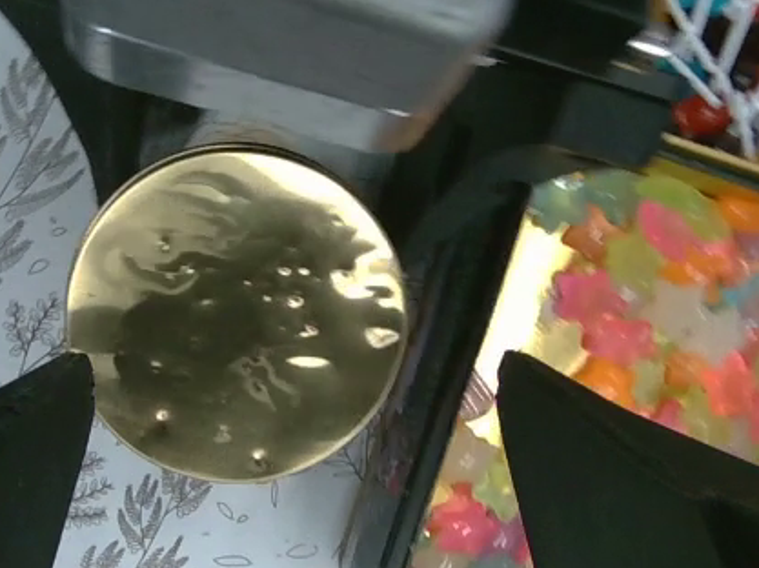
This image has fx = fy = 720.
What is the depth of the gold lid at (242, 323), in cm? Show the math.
Real span ≈ 8.2 cm
Endpoints: (172, 157), (303, 467)
Apparent span = √((303 - 172)² + (467 - 157)²) = 337 px
Distance from the camera = focal length · real span / apparent span = 720 · 8.2 / 337 = 17.5 cm
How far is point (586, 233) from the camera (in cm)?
23.3
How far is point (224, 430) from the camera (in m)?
0.175
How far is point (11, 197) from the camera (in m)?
0.225
